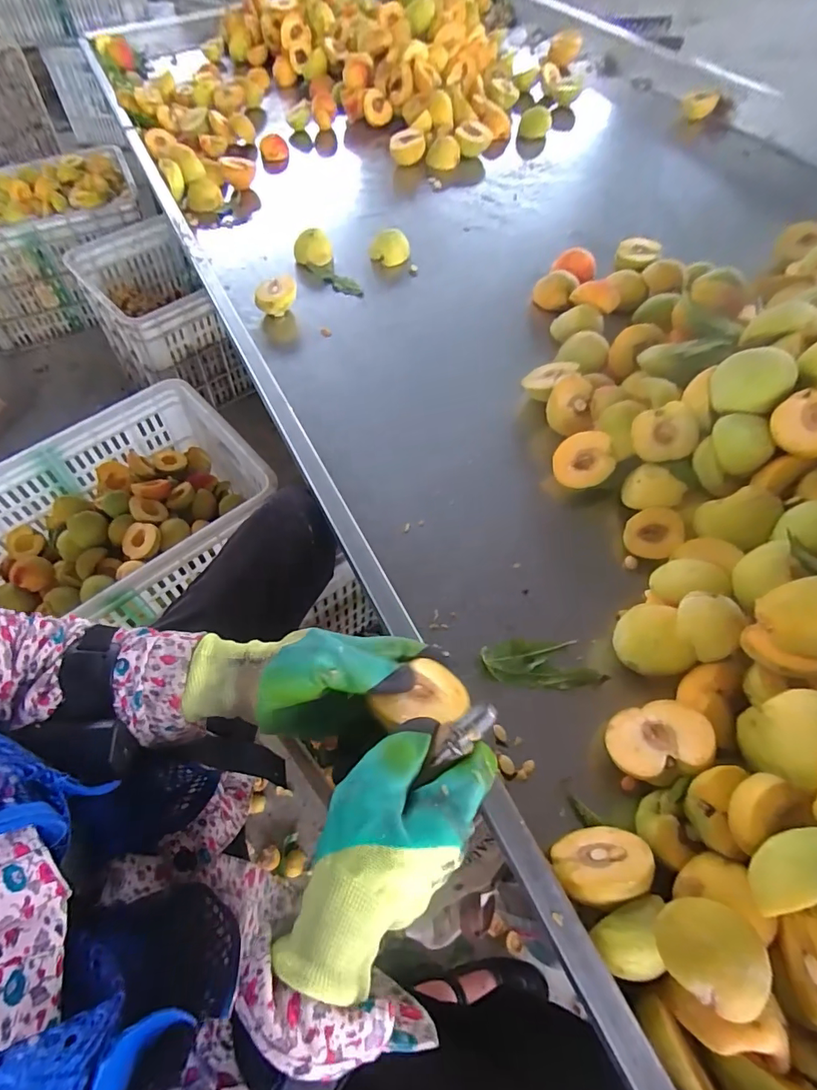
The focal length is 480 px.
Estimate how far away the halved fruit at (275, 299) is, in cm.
69.5
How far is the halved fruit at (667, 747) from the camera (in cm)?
37.6
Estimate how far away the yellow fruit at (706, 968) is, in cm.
28.0
